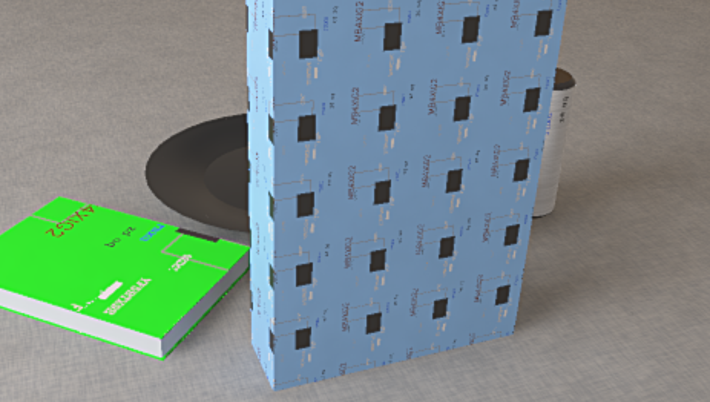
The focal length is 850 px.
### camera to the book at (x=105, y=275) distance pls
about 64.8cm

### If you stretched a string from the book at (x=105, y=275) straight to the box at (x=396, y=112), how long would it be?
about 27.9cm

### Find which of the spot at pixel (x=195, y=272) and the box at (x=396, y=112) lies farther from the camera.
the spot at pixel (x=195, y=272)

### depth from camera for the spot at pixel (x=262, y=218)
about 53.2cm

### Distance of the spot at pixel (x=128, y=303) from the lens?
about 62.0cm

### Give me the depth of the spot at pixel (x=385, y=278).
about 56.4cm

### How far into the scene is the spot at pixel (x=385, y=106), counting from the camera?
about 50.0cm

